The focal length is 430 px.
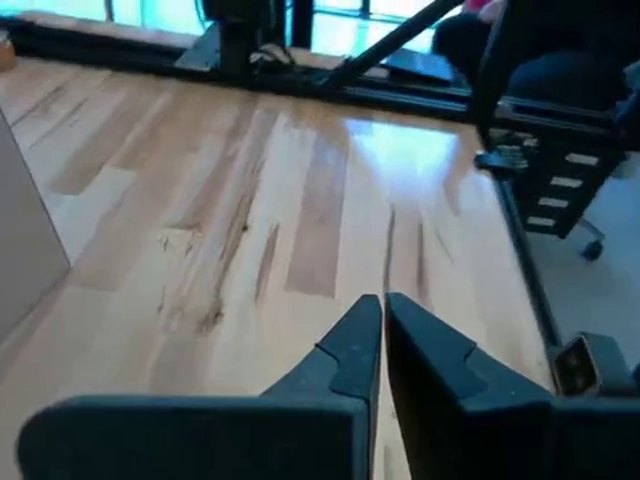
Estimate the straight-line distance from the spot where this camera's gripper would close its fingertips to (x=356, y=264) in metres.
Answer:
0.304

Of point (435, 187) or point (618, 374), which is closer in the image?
point (618, 374)

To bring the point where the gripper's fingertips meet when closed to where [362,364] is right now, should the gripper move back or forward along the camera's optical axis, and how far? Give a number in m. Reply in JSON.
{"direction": "back", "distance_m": 0.040}

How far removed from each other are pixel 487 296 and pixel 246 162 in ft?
1.010

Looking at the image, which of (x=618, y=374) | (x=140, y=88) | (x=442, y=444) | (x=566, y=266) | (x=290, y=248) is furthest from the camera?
(x=566, y=266)

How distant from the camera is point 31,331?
0.331 meters

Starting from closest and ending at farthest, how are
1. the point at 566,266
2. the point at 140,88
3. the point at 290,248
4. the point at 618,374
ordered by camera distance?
the point at 618,374 < the point at 290,248 < the point at 140,88 < the point at 566,266

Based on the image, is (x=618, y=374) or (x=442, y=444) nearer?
(x=442, y=444)

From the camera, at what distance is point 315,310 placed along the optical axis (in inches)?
14.57

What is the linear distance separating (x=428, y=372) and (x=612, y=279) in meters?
1.619

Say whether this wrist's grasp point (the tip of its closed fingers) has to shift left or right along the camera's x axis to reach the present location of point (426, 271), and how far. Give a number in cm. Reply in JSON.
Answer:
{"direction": "right", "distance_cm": 8.7}

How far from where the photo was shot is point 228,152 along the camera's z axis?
0.529m

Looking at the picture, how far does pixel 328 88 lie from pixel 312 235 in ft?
0.969

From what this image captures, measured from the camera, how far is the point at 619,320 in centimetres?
124.9

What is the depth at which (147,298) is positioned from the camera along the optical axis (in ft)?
1.194

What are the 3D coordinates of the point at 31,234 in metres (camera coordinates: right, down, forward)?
(-0.210, -0.004, 0.323)

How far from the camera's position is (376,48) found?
1.977 feet

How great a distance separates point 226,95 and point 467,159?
0.354 metres

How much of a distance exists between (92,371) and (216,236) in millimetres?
159

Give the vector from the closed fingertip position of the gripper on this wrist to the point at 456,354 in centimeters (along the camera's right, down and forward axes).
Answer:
(0.7, -0.1, -3.7)

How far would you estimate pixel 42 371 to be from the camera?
0.309 metres

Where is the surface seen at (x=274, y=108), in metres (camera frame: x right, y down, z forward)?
(-0.065, -0.186, 0.617)

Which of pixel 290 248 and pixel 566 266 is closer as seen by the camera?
pixel 290 248

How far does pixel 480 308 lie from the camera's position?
15.13 inches

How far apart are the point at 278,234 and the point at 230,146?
16.7 centimetres

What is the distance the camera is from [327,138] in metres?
0.574

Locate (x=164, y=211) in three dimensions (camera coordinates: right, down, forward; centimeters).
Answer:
(-15.6, -2.9, 44.1)
